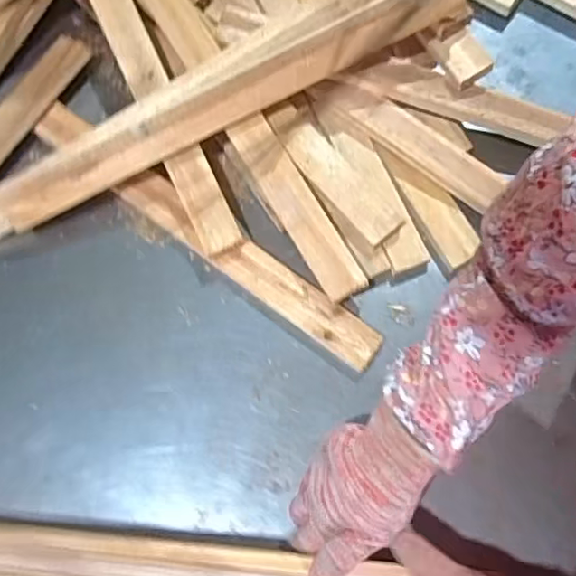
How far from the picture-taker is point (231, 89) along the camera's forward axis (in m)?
0.562

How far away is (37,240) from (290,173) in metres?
0.266

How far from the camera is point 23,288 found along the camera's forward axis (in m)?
0.595

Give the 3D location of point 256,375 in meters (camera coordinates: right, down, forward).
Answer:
(-0.029, 0.085, 0.557)

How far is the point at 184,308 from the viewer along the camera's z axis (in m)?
0.584

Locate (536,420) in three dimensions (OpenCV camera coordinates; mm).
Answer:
(235, 126, 533)

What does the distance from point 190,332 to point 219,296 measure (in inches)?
1.80

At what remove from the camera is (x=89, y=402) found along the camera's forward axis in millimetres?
548

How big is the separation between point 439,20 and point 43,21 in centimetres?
43.9

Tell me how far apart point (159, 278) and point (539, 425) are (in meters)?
0.396

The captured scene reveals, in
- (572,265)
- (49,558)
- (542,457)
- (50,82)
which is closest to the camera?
(572,265)

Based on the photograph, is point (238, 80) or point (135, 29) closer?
point (238, 80)

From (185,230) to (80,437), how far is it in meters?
0.220

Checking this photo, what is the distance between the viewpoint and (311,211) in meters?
0.561

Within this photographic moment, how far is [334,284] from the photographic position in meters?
0.550

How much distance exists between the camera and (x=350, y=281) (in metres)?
0.550

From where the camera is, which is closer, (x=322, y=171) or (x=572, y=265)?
(x=572, y=265)

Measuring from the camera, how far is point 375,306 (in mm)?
577

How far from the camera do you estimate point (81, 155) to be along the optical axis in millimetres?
557

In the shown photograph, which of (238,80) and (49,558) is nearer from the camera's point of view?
(49,558)

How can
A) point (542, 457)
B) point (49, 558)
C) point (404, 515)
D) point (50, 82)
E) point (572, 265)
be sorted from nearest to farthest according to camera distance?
point (572, 265) → point (404, 515) → point (49, 558) → point (542, 457) → point (50, 82)

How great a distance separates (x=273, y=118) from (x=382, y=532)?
1.329ft

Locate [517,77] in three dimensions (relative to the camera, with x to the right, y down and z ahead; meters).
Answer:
(0.260, -0.236, 0.659)
